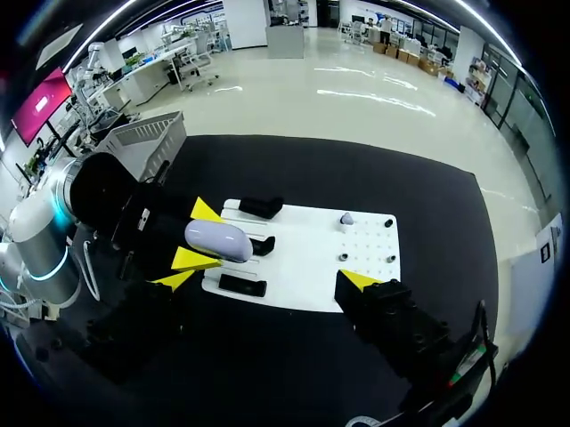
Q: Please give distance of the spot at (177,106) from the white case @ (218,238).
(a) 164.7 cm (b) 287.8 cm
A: (b) 287.8 cm
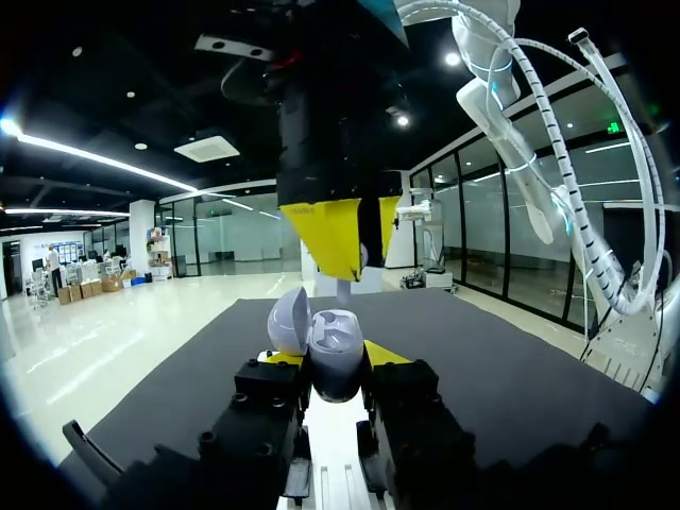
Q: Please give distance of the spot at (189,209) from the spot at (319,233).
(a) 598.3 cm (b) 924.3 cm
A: (a) 598.3 cm
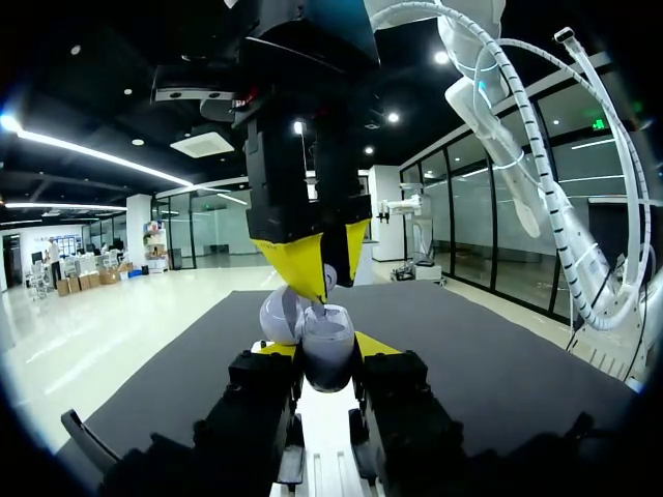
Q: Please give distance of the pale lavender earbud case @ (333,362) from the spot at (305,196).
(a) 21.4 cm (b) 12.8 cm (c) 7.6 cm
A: (c) 7.6 cm
